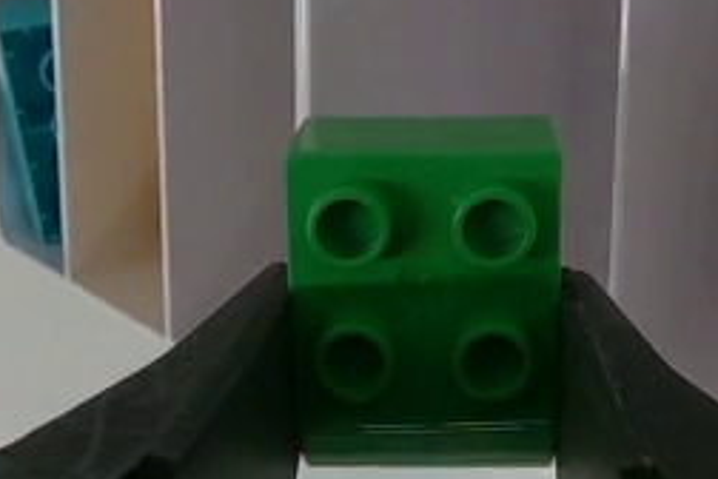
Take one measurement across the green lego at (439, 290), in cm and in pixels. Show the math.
Actual size ≈ 3.1 cm
Edge pixels: (292, 290), (559, 290)
Apparent size = 559 − 292 = 267 px
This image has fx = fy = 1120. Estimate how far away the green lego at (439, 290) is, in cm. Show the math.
Depth = focal length × actual size / apparent size = 1120 × 3.1 / 267 = 13.0 cm
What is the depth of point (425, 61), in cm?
21.0
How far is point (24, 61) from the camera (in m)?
0.288
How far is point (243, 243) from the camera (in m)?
0.246
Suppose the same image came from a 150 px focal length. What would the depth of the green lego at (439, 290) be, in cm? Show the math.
Depth = focal length × actual size / apparent size = 150 × 3.1 / 267 = 1.7 cm
